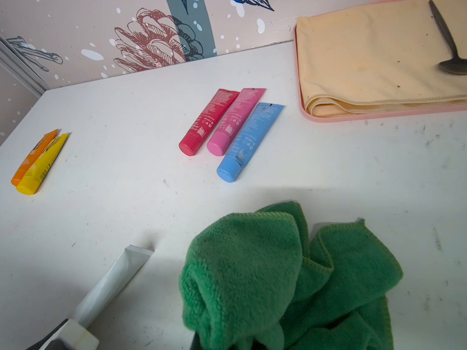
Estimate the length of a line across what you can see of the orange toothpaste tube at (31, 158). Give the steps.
Actual size: about 13.5 cm
Endpoints: (12, 183), (53, 130)
Size in pixels = sqrt((53 - 12)^2 + (183 - 130)^2) = 67 px
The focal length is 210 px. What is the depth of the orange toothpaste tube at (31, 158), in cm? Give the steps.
Depth = focal length * actual size / size in pixels = 210 * 13.5 / 67 = 42.3 cm
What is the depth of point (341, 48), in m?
0.344
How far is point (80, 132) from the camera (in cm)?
46.1
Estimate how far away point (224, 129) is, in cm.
30.5
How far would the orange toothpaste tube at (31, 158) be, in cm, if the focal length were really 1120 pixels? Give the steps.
Depth = focal length * actual size / size in pixels = 1120 * 13.5 / 67 = 225.7 cm
